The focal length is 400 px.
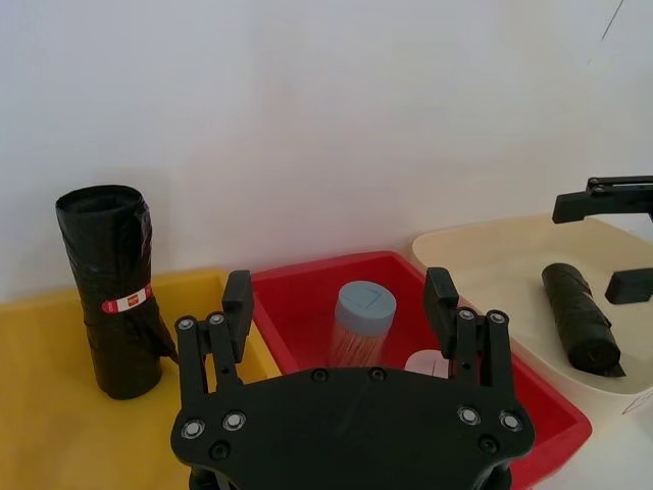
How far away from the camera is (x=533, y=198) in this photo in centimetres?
57.2

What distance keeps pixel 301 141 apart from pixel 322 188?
0.175 ft

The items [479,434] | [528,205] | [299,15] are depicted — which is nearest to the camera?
[479,434]

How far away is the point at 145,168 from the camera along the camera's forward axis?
0.983 feet

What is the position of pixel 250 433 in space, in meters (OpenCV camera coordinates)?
(-0.021, 0.052, 0.111)

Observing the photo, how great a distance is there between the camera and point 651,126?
1.923 ft

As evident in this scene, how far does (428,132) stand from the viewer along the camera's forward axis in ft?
1.372

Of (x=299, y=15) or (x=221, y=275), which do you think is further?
(x=221, y=275)

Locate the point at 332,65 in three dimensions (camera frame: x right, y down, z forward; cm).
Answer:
(0.5, -15.0, 33.2)

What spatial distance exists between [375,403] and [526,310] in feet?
1.713

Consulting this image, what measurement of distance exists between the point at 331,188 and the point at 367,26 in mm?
143

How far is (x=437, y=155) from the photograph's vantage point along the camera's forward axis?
0.440 metres

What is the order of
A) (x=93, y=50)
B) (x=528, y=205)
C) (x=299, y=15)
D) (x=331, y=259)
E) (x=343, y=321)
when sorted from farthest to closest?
(x=528, y=205)
(x=331, y=259)
(x=343, y=321)
(x=299, y=15)
(x=93, y=50)

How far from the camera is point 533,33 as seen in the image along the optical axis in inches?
16.26

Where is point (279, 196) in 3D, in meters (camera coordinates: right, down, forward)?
(-0.042, -0.045, 0.366)

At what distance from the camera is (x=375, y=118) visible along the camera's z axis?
1.241 ft

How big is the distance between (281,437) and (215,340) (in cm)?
5.5

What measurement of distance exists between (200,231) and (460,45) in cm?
30.4

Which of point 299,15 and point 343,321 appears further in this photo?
point 343,321

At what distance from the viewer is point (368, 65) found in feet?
1.146

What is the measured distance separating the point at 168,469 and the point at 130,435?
4.5 centimetres

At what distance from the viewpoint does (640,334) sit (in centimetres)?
54.1

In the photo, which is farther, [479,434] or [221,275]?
[221,275]
